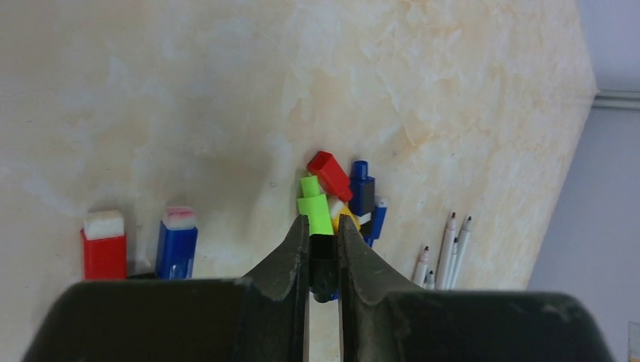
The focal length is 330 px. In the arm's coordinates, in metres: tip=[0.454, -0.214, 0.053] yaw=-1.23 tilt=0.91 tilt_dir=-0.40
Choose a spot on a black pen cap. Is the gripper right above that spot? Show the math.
Black pen cap: at (324, 256)
Where the gripper would land: (280, 204)
Error right in the image ≈ -0.016 m, ignoring height (the point only appears right of the landing spot because of the viewpoint)
Error up in the image ≈ -0.005 m
Image right, in the arm's axes = (cos(yaw), sin(yaw)) = (cos(-1.23), sin(-1.23)) = (0.334, -0.942)
Image up, in the arm's axes = (-sin(yaw), cos(yaw)) = (0.942, 0.334)
Move = error right × image right + error up × image up = -0.016 × (0.334, -0.942) + (-0.005) × (0.942, 0.334) = (-0.010, 0.013) m
Target = tip + move = (0.454, -0.214) + (-0.010, 0.013) = (0.444, -0.201) m
Length of the move = √((-0.010)² + 0.013²) = 0.016 m
Lined up (within 0.02 m)? 0.016 < 0.02, so yes
